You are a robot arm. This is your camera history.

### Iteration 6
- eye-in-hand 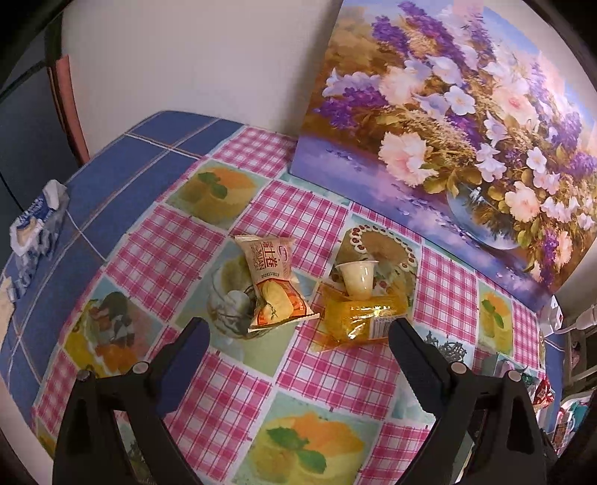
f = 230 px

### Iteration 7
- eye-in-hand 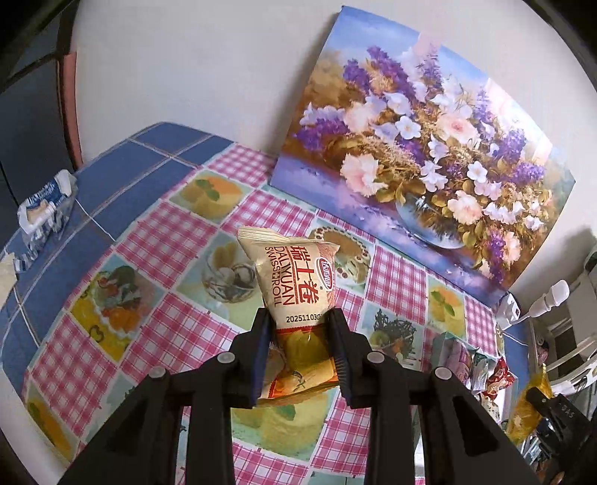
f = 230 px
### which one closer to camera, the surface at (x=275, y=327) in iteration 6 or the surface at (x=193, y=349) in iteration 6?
the surface at (x=193, y=349) in iteration 6

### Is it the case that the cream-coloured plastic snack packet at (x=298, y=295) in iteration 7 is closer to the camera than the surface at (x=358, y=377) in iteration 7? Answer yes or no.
no


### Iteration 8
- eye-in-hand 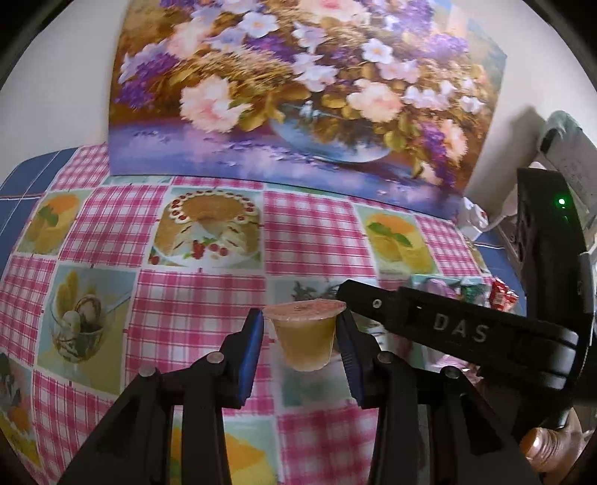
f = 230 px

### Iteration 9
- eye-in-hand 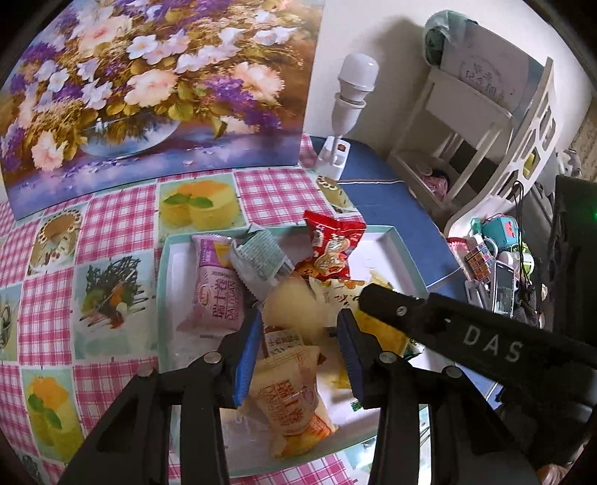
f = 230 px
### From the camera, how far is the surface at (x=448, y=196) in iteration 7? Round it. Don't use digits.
thirty-three centimetres

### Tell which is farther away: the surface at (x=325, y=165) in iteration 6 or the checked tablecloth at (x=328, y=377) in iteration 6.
the surface at (x=325, y=165) in iteration 6

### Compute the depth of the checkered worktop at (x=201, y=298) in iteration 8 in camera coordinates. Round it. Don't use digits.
eighteen centimetres

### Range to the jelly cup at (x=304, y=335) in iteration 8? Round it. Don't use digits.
eleven centimetres

